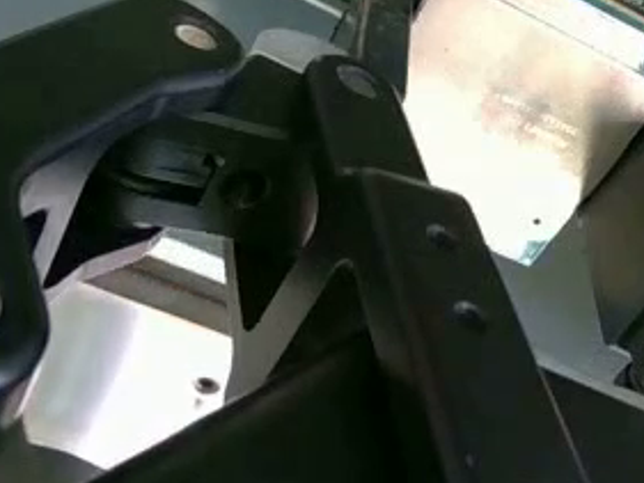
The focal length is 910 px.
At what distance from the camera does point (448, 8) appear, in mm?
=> It's about 133 millimeters away.
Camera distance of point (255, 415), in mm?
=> It's about 71 millimeters away.
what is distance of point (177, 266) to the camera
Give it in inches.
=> It's 7.5 inches away.
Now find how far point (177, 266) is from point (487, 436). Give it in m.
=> approx 0.129 meters
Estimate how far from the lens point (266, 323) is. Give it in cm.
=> Around 10.2 centimeters.
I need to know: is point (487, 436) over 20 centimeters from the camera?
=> No
